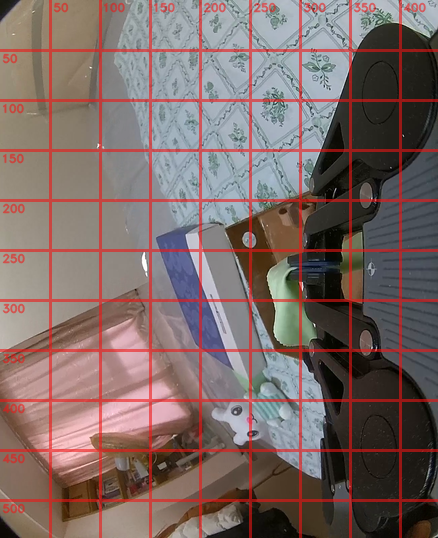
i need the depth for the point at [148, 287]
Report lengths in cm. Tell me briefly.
Looks like 140 cm.

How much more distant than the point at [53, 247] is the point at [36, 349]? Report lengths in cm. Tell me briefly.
Around 40 cm deeper.

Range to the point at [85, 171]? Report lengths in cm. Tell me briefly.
Looks like 115 cm.

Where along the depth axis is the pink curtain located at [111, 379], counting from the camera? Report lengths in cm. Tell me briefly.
Roughly 177 cm from the viewpoint.

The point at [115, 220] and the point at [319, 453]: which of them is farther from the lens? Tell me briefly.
That would be the point at [115, 220].

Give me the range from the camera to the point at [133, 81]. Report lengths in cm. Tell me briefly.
That's 55 cm.

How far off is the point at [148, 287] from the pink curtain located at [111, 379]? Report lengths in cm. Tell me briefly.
Roughly 102 cm.

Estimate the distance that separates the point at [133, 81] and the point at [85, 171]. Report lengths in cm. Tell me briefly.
Roughly 80 cm in a straight line.

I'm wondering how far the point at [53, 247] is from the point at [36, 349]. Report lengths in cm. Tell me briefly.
104 cm or so.

